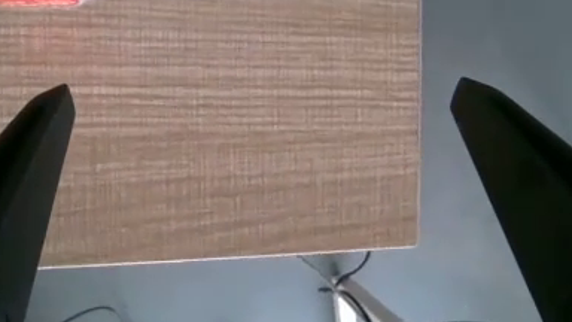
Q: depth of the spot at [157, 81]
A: Approximately 22.3 centimetres
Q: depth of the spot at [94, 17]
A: Approximately 21.0 centimetres
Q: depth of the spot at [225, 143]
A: Approximately 23.8 centimetres
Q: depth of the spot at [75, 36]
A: Approximately 20.8 centimetres
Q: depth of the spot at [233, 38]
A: Approximately 23.3 centimetres
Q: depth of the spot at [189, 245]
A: Approximately 24.2 centimetres
